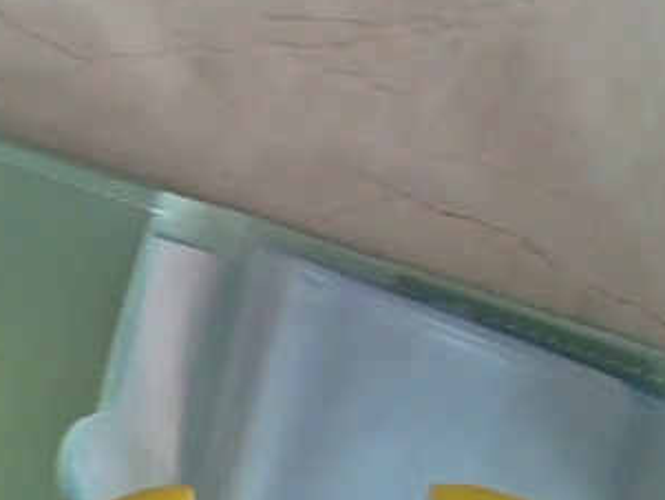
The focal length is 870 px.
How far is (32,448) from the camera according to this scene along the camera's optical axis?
17.1 cm

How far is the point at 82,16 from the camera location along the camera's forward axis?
15.7 centimetres

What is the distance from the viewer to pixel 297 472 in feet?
0.462

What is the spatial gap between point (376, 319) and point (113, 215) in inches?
2.14

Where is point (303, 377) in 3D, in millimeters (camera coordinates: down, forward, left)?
(20, 141, 5)

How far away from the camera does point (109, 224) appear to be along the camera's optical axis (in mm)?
160

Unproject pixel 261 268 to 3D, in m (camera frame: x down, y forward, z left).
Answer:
(0.003, 0.150, 0.012)

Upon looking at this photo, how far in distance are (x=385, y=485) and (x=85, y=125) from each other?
0.274 ft

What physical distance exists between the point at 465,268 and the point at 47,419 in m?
0.087

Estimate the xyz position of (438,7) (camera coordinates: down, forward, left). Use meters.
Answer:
(-0.038, 0.136, -0.017)

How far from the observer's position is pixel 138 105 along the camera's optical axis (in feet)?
0.508

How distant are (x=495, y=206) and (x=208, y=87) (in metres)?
0.054

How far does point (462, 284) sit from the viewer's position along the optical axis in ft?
0.458

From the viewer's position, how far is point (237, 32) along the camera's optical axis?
0.483 ft

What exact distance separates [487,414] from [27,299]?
0.090 m

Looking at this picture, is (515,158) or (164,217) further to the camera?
(164,217)

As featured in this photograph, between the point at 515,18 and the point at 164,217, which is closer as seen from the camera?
the point at 515,18

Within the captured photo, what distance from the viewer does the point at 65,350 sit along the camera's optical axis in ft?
0.544

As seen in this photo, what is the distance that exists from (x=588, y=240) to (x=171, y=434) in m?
0.078

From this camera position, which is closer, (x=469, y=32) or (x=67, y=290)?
(x=469, y=32)

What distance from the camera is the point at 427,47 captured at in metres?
0.137
